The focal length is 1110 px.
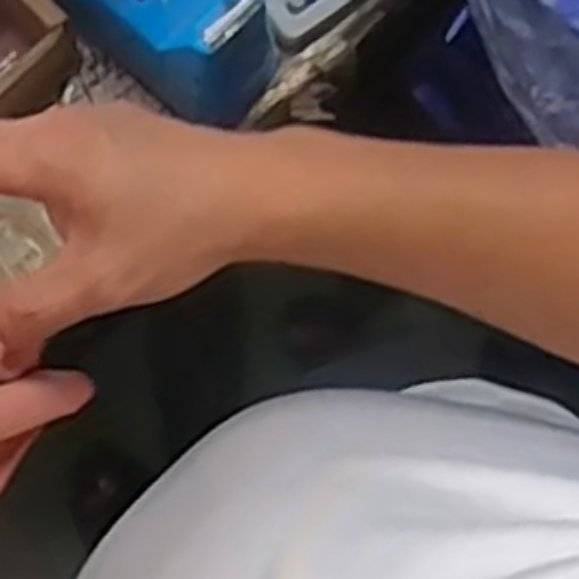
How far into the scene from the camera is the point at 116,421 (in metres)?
1.31

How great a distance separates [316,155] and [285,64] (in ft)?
0.77

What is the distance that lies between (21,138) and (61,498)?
991 millimetres

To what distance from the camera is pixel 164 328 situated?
1299 mm

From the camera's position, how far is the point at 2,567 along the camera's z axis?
4.284ft

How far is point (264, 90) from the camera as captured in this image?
1.983 feet

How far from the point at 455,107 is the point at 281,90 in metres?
0.21

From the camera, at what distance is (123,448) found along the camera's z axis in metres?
1.31

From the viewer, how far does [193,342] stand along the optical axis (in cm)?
130.6

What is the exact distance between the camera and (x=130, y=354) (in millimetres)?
1301

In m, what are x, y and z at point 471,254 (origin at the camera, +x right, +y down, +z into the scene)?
(0.060, -0.013, 0.383)

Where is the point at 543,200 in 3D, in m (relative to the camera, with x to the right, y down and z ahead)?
(0.081, -0.029, 0.371)

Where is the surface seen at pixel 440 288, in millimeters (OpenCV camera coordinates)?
(51, -1, 394)

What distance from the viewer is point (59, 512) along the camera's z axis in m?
1.30

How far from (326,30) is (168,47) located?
0.12m

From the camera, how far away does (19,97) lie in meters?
0.56
